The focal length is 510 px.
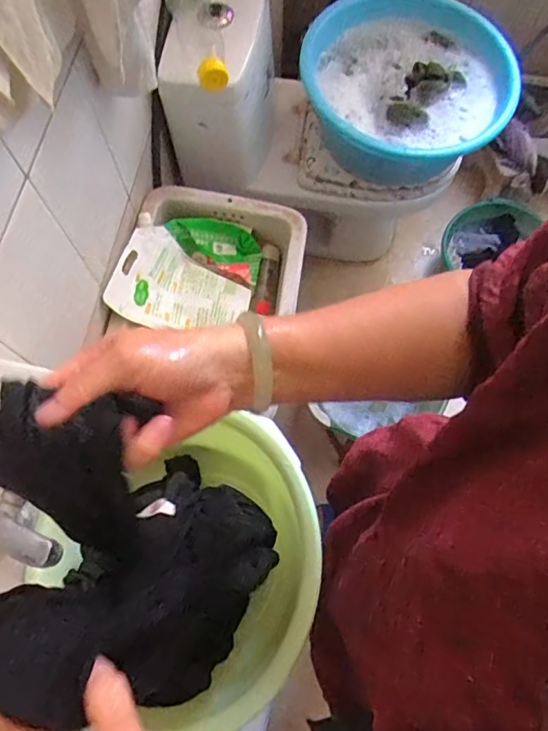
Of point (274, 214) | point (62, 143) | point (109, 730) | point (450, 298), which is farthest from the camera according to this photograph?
point (274, 214)

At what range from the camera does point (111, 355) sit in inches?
10.57

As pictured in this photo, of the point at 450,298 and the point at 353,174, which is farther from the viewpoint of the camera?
the point at 353,174

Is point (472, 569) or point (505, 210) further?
point (505, 210)

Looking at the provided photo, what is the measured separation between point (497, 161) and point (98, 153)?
3.959 feet

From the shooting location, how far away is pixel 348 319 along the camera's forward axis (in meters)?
0.341

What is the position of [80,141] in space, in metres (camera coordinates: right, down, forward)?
(-0.290, -0.336, 0.771)

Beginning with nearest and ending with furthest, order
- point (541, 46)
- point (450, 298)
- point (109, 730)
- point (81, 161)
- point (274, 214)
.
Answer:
point (109, 730) < point (450, 298) < point (81, 161) < point (274, 214) < point (541, 46)

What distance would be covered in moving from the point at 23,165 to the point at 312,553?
0.571 meters

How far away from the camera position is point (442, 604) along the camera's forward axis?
281 mm

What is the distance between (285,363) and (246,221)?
851 mm

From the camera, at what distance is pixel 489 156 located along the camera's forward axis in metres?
1.512

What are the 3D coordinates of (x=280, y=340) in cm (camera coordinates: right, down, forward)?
(0.4, -1.6, 32.0)

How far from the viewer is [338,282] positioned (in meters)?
1.593

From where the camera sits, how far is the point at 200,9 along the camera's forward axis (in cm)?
95.8

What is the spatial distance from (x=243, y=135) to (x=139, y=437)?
983mm

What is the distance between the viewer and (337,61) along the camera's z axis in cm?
109.4

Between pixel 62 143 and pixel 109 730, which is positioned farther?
pixel 62 143

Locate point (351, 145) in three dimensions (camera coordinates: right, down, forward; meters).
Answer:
(0.159, -0.454, 1.054)

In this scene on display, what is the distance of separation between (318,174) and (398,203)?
0.735 feet

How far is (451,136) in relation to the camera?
1.041 metres

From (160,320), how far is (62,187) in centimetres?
34.0

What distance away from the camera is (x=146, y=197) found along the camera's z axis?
1.103 metres
